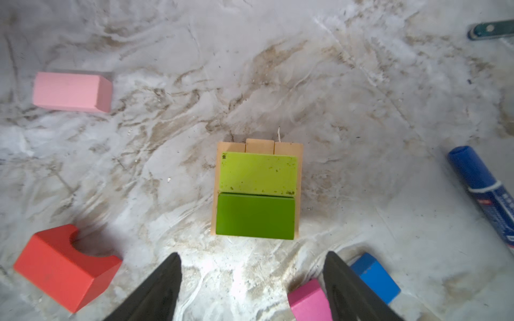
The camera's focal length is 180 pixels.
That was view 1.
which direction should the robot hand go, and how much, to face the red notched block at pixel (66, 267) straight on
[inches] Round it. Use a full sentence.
In the wrist camera view, aligning the jaws with the red notched block at pixel (66, 267) takes a move of 6 in to the left and 2 in down.
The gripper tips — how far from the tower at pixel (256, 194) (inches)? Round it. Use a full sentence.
Measured from the fingertips, the tower at pixel (256, 194) is 2 in away.
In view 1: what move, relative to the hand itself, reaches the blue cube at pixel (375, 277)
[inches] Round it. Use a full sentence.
Relative to the gripper's fingertips, the blue cube at pixel (375, 277) is positioned 4 in to the right, 2 in down and 1 in forward.
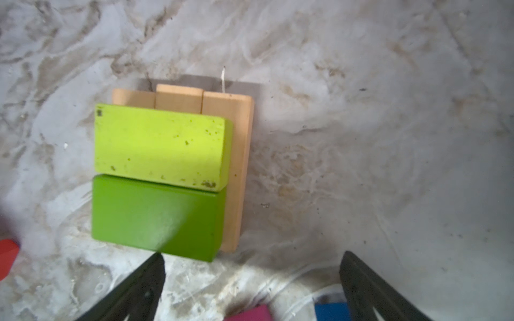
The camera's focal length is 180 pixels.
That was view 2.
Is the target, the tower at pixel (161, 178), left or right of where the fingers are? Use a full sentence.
From the hand's current position, the tower at pixel (161, 178) is to the left.
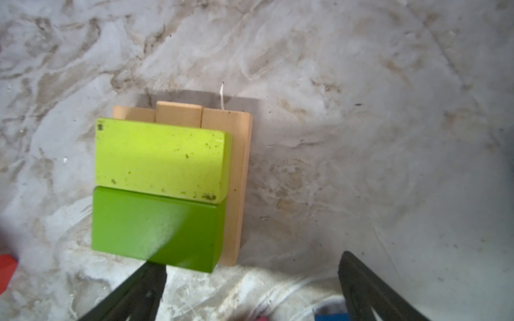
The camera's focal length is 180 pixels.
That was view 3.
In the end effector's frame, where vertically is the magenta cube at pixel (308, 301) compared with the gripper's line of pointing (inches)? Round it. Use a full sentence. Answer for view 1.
To bring the jaws onto the magenta cube at pixel (308, 301) vertically in the wrist view, the gripper should travel 3 in down.
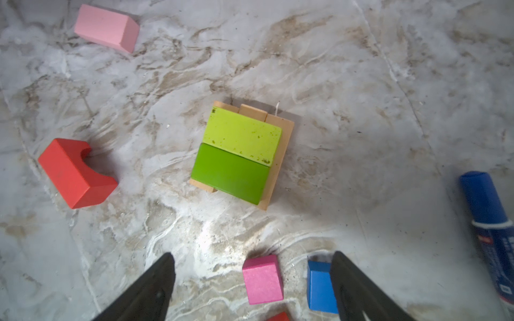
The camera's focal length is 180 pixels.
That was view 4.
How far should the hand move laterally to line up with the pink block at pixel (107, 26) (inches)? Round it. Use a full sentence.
The lateral move that lines the hand up with the pink block at pixel (107, 26) is 6 in to the left.
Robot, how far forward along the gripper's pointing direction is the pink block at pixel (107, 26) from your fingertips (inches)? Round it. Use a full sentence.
The fingertips would come level with the pink block at pixel (107, 26) after a forward move of 6 in.
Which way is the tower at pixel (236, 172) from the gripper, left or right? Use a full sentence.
To bring the tool in line with the tower at pixel (236, 172), nudge it left.
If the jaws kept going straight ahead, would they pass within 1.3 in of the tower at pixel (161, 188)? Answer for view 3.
nope
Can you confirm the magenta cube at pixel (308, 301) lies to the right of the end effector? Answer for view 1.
yep
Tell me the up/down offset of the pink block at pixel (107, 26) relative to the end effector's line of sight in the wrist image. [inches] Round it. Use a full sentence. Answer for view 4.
Looking through the wrist camera, the vertical separation between the gripper's forward line and the pink block at pixel (107, 26) is 5 in up.
